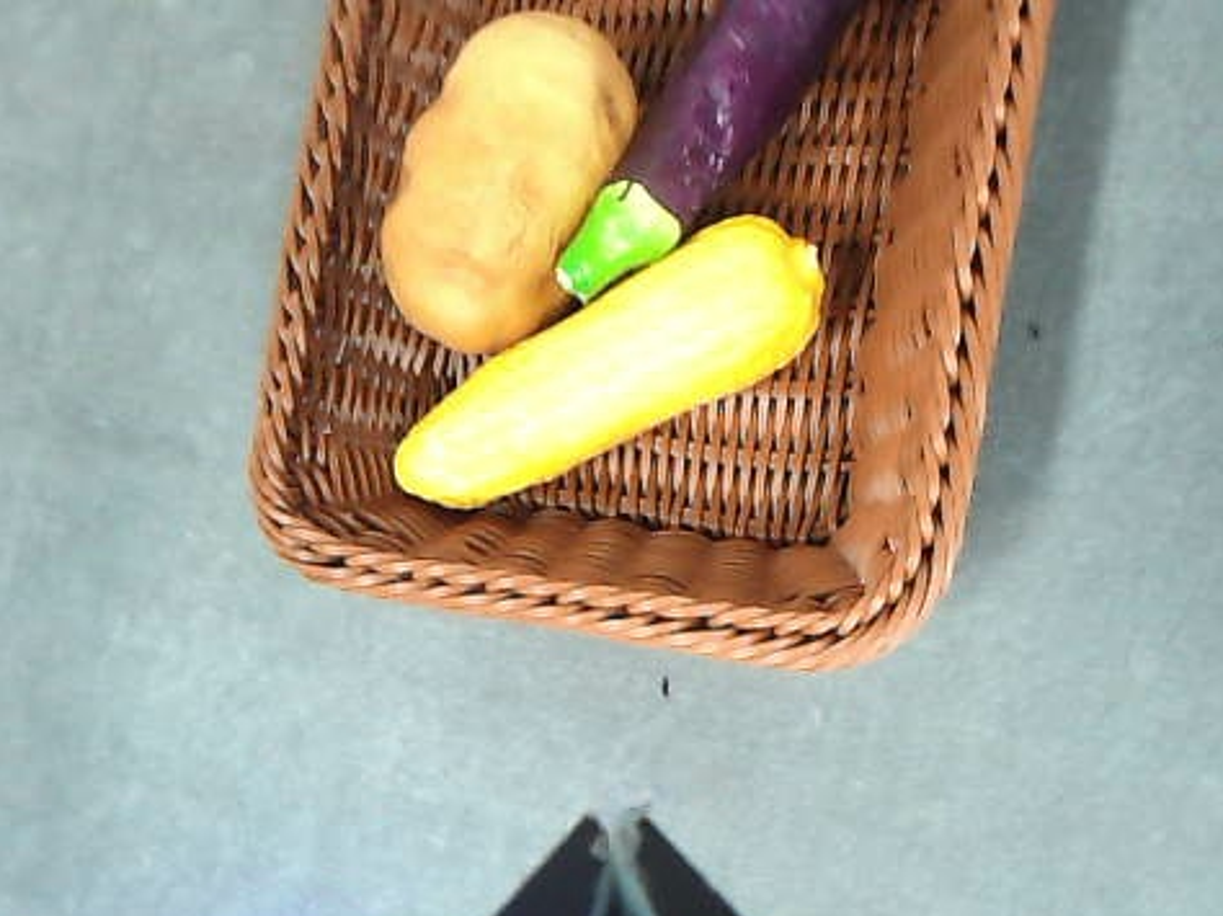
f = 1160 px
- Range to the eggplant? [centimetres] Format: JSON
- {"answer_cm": 29.8}
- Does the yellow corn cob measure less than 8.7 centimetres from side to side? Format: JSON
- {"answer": true}
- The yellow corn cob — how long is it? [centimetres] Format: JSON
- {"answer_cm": 12.8}
